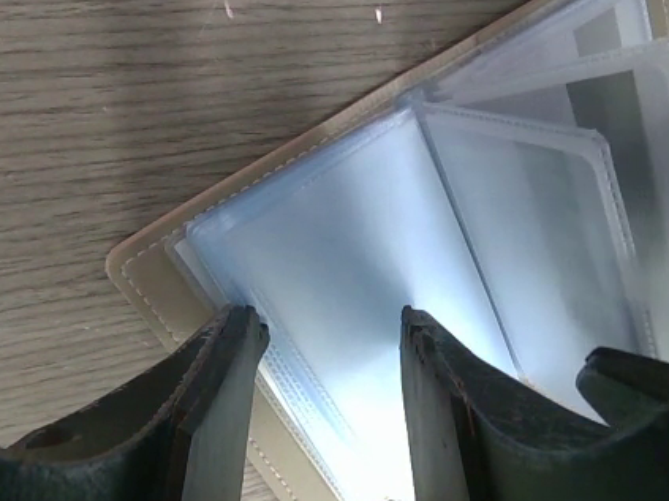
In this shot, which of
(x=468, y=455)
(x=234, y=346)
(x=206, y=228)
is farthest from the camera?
(x=206, y=228)

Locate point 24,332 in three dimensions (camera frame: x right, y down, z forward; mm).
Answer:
(-69, 18, 137)

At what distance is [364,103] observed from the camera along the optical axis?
0.147 meters

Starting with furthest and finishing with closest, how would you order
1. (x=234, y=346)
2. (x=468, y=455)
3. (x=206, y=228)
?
(x=206, y=228), (x=234, y=346), (x=468, y=455)

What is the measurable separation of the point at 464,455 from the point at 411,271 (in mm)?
85

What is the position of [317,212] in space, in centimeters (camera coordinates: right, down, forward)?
(-0.4, -0.9, 14.5)

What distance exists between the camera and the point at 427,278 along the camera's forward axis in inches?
6.36

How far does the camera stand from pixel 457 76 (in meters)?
0.148

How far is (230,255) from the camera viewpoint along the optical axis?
5.63 inches

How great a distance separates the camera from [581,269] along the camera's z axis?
0.140 metres

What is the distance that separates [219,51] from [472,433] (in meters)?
0.095

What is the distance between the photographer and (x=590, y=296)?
0.142m

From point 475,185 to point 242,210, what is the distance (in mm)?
56

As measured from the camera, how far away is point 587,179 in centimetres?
12.4

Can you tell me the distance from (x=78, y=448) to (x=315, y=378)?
0.098 meters

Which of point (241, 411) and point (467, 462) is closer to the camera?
point (467, 462)

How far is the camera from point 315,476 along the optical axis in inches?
7.06

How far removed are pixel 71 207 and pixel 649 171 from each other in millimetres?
118

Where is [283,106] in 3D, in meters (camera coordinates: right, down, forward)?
(-0.011, -0.033, 0.141)

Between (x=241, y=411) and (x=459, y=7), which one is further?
(x=459, y=7)

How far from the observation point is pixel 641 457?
4.0 cm

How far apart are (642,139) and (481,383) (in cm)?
5.9
